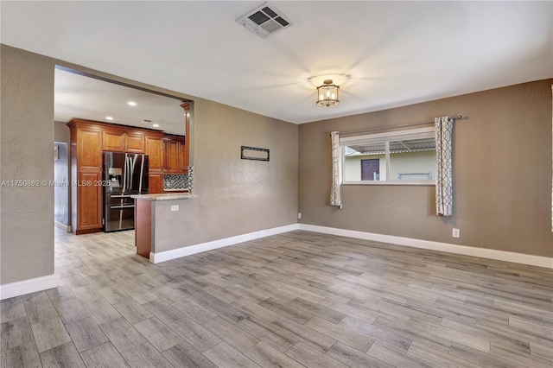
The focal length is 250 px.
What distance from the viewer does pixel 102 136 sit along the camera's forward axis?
5598 mm

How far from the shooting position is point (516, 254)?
11.4 feet

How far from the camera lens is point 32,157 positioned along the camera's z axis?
8.34 ft

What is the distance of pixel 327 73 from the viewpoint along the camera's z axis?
3.06 meters

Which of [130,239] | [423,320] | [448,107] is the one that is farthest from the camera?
[130,239]

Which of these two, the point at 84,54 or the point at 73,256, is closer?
the point at 84,54

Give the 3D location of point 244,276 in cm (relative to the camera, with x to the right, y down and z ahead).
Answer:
(-37, 109, 300)

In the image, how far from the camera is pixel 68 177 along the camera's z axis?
5652 millimetres

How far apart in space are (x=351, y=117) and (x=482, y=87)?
6.74 ft

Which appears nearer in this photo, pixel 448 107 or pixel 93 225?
pixel 448 107

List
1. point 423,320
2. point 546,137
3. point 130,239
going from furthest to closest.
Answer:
1. point 130,239
2. point 546,137
3. point 423,320

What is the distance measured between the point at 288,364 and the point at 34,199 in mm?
2864

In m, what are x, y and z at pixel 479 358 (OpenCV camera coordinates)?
(1.30, 1.12, 1.62)

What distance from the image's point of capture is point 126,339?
181 cm

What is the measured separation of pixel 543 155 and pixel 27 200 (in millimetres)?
6014

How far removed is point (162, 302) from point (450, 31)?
3.54 metres

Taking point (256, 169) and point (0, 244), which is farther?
point (256, 169)

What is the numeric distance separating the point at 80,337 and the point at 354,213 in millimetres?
4369

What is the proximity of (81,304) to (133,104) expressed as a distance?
3299 millimetres

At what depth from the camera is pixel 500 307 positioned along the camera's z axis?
225cm

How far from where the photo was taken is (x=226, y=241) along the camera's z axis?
4.40 metres

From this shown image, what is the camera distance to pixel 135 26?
2.13 metres

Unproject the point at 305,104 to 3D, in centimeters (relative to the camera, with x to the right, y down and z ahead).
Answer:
(49, -135, 429)
